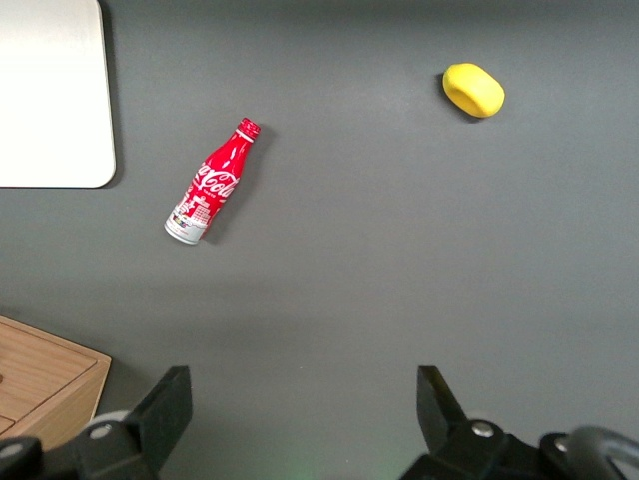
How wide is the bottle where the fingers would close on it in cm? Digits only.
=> 5.1
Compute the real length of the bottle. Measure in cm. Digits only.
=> 18.6
